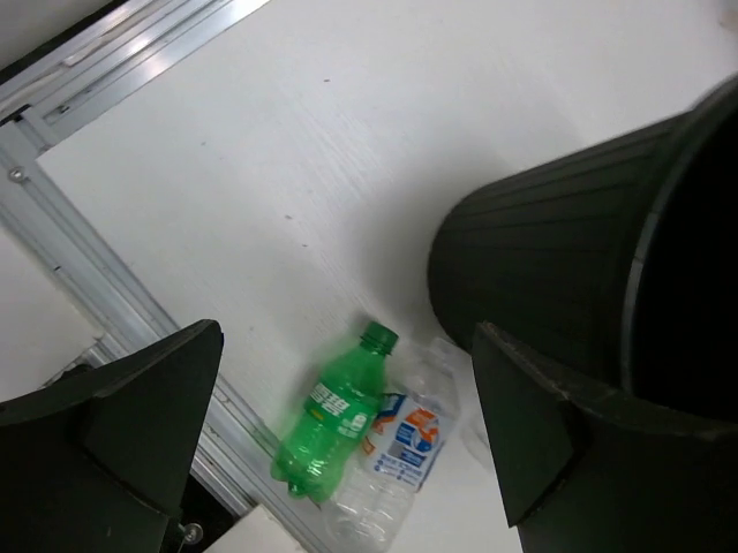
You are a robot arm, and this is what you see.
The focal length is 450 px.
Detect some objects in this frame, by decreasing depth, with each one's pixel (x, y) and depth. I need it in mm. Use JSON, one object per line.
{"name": "clear plastic bottle", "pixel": [377, 490], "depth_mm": 381}
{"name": "green plastic bottle", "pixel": [344, 403], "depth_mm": 369}
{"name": "black trash bin", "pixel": [611, 260], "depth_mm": 176}

